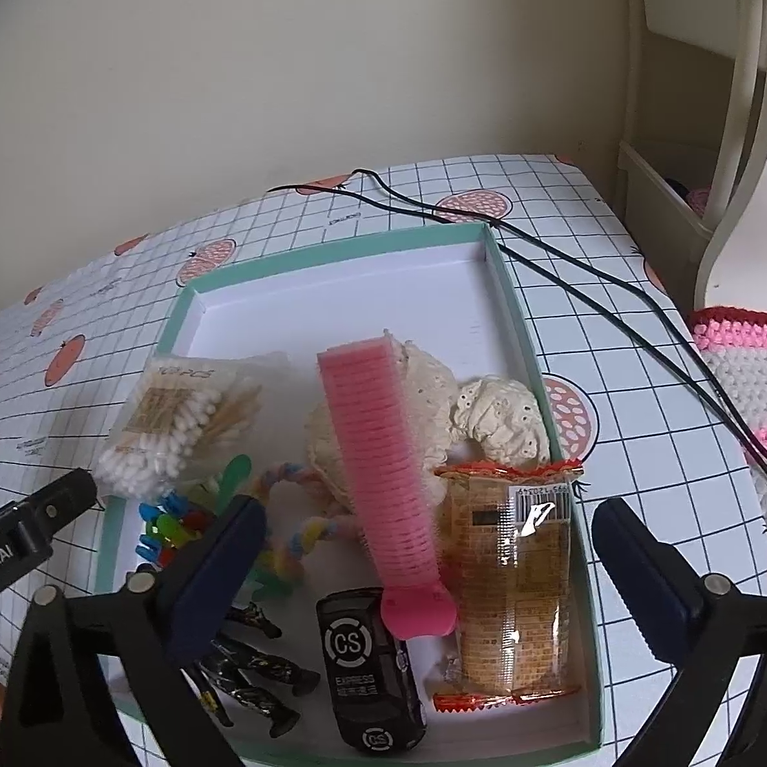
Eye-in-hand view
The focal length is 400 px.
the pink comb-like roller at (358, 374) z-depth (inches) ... 4
